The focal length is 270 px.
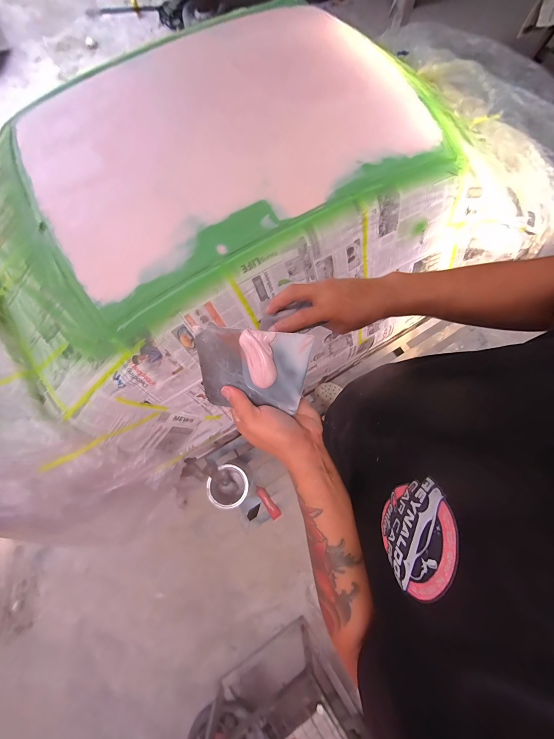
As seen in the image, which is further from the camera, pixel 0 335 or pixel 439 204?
pixel 439 204

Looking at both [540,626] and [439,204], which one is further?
[439,204]

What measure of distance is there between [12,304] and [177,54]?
1073 mm

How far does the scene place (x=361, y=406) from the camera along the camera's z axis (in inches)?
14.12

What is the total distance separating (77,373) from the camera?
859 mm

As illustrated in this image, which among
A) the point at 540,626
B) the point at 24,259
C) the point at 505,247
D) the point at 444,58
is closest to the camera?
the point at 540,626

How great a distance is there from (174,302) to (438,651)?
0.83m

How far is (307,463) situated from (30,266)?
114.9 cm

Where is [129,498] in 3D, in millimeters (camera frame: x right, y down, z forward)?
(-861, 755, 1569)

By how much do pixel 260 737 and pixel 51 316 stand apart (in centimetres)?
221.0

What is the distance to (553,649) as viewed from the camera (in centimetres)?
12.7

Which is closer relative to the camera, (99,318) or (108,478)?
(99,318)

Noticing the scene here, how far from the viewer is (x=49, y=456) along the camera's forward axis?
0.91m

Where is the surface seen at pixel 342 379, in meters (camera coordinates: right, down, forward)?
(0.343, 0.055, 1.414)

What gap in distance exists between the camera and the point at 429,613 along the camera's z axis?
0.581 ft

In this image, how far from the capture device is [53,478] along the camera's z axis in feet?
3.26

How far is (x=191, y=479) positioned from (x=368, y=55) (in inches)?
93.07

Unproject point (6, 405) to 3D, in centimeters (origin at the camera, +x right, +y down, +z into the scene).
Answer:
(-88.2, 11.8, 87.6)

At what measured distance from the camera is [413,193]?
0.90m

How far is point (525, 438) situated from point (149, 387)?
933 millimetres

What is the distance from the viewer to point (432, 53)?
5.008 ft

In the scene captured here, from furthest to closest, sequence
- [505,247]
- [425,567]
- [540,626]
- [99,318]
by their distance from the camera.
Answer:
[505,247], [99,318], [425,567], [540,626]

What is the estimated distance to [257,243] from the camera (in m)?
0.82
